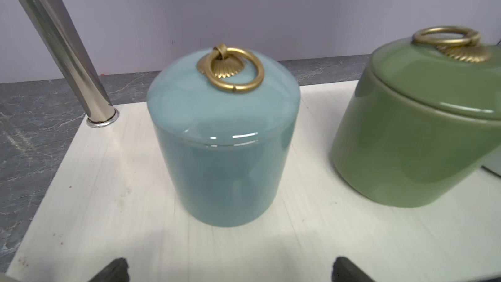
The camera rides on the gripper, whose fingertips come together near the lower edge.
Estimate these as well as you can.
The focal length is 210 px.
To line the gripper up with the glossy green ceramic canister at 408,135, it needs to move 95 mm right.
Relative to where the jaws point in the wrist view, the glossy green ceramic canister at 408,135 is 46 mm up.
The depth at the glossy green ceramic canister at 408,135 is 108 mm.
